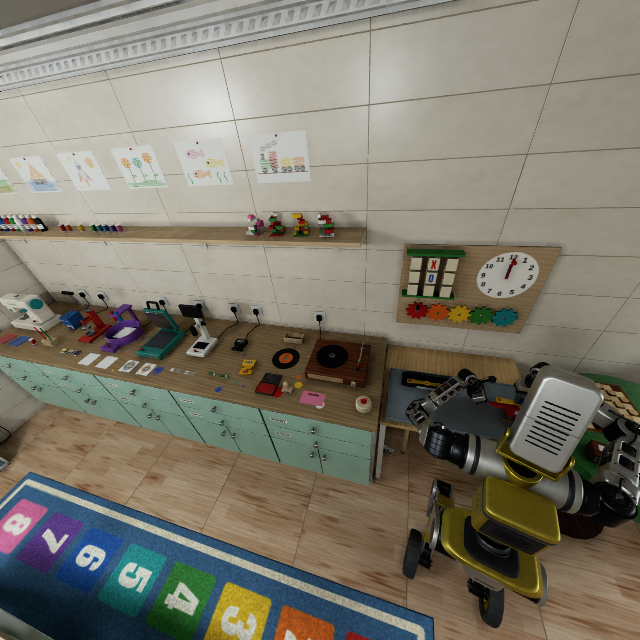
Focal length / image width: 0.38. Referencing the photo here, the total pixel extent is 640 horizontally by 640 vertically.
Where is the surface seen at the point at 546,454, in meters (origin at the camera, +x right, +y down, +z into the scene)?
(0.598, 0.355, 0.701)

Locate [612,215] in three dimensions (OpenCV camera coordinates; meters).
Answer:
(1.159, -0.414, 1.051)

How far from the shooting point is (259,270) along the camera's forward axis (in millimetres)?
1680

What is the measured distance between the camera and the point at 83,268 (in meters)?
2.135

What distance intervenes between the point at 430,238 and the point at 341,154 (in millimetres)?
566

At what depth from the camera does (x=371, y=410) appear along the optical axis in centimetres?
133.0

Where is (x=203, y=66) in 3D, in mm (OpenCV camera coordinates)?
(-485, -1055, 1104)

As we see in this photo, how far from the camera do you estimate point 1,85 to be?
136.3cm

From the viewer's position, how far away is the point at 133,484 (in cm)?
190.3

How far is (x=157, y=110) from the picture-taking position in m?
1.257

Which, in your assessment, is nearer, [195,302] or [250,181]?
[250,181]

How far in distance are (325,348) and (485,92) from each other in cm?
130.5

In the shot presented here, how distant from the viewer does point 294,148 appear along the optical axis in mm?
1201

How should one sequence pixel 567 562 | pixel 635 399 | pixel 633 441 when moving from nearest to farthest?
pixel 633 441
pixel 635 399
pixel 567 562

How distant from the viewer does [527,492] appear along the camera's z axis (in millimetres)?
769

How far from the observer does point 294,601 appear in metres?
1.372

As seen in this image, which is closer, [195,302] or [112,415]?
[195,302]

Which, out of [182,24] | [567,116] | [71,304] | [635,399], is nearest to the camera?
[567,116]

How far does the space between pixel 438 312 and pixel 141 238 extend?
1736mm

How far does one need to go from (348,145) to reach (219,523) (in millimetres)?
2231

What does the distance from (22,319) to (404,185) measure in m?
3.083

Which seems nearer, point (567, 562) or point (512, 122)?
point (512, 122)

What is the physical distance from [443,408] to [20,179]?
2960mm
